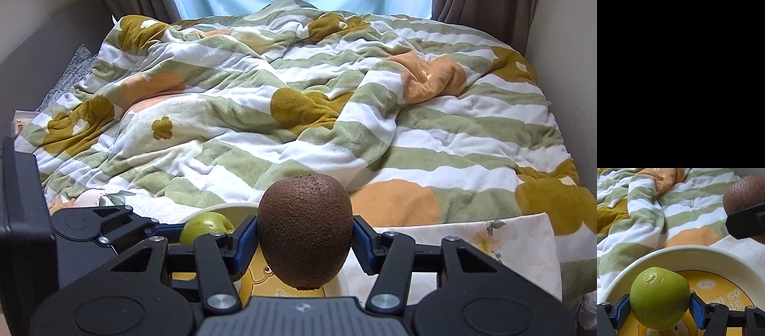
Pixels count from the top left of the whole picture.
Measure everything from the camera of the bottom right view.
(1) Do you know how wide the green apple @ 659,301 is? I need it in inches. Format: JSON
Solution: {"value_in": 1.9}
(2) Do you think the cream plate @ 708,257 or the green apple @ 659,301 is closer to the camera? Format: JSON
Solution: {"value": "green apple"}
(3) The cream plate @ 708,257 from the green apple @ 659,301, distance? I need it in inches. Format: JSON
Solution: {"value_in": 3.7}
